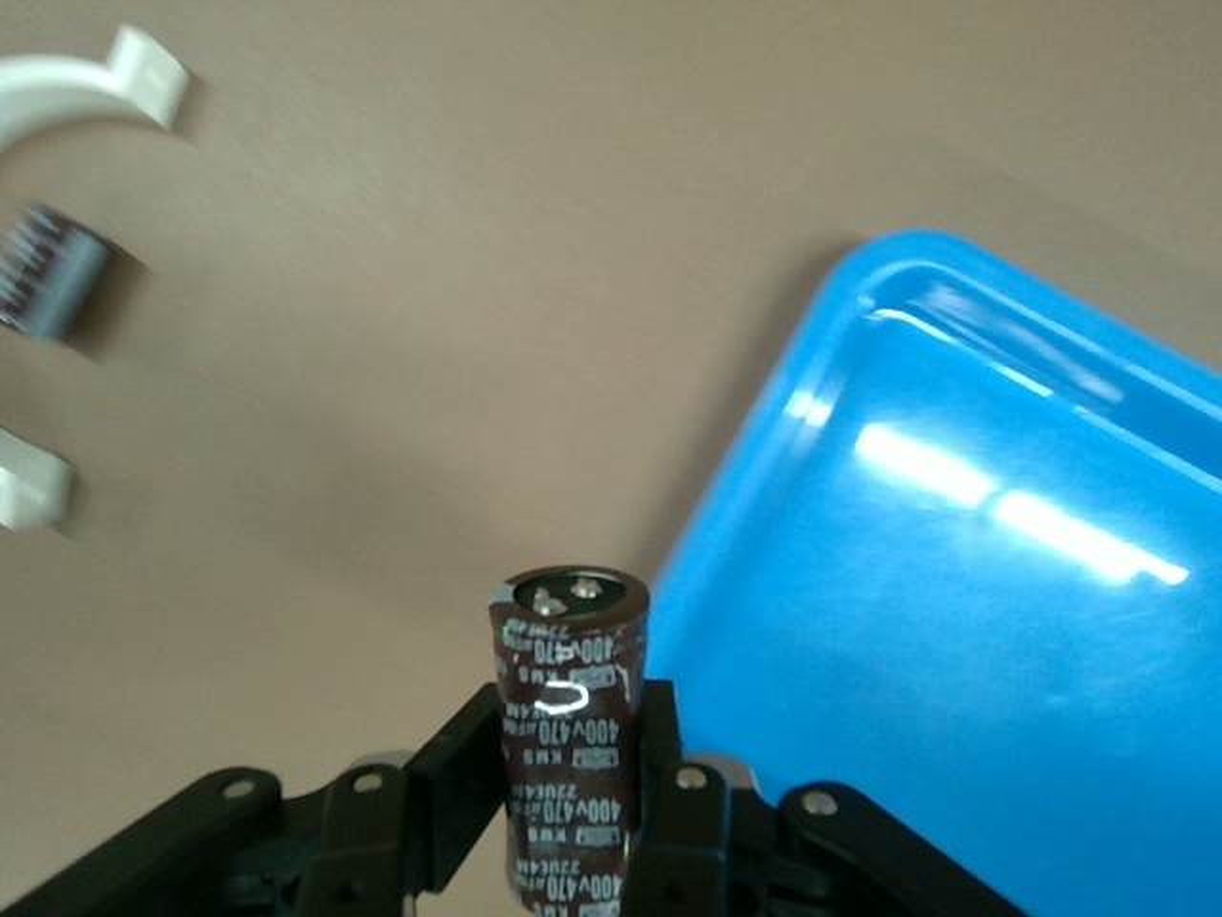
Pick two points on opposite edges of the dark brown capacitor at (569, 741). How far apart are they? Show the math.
True size ≈ 2.4 cm
Edges: (503, 741), (636, 741)
Size in the image = 636 − 503 = 133 px
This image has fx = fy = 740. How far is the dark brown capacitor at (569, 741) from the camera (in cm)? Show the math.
Distance = focal length × true size / size in the image = 740 × 2.4 / 133 = 13.4 cm
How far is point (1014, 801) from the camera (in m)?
0.299
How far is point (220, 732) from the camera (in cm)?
31.8
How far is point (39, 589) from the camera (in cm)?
31.8
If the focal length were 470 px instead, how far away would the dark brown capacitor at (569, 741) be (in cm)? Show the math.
Distance = focal length × true size / size in the image = 470 × 2.4 / 133 = 8.5 cm
